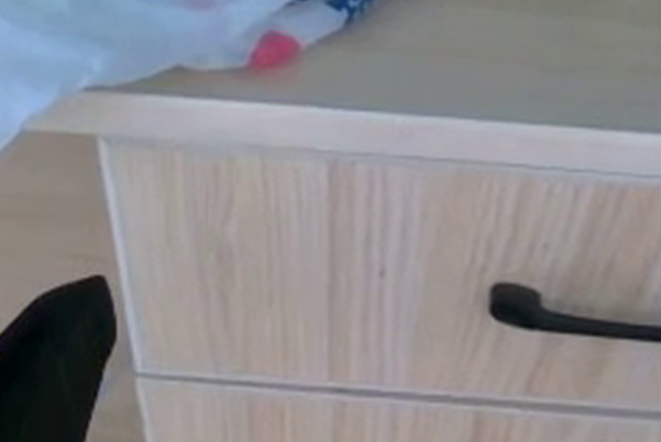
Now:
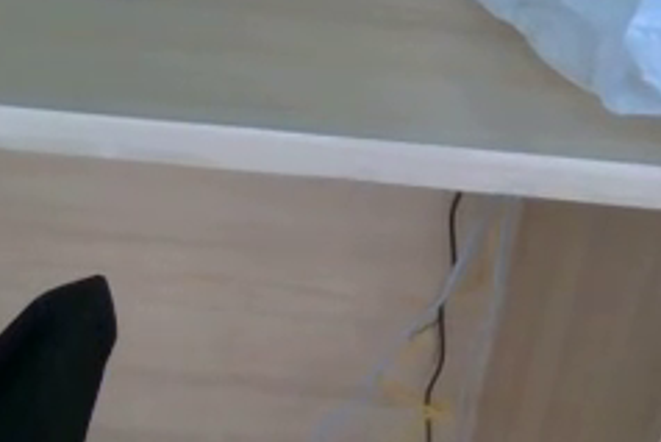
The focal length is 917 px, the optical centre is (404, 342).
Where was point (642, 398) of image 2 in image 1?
hidden
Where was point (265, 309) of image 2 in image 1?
[42, 279]
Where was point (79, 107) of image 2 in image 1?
out of view
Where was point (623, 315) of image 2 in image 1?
hidden
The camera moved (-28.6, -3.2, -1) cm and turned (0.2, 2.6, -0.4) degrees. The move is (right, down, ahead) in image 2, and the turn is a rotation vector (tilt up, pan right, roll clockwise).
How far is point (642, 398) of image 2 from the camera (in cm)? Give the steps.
Same point in image 1: hidden, so can't triangulate
Depth by eye ≈ 49.6 cm
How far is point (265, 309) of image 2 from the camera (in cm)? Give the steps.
Same point in image 1: (42, 279)
Lens distortion: small
With the camera's turn undone = (42, 279) rotated by (-0.2, -2.6, 0.4) degrees = (-6, 278)
Disparity in x = -6 - 265 = -271 px
Pixels from centre = -6 - 404 = -410 px
Depth = (focal length · move right - pixels from centre · move ahead) / disparity = (917 · (-28.6) - (-410) · (-1)) / (-271) = (-26226.2 - 410) / (-271) = -26636.2 / (-271) = 98.3 cm
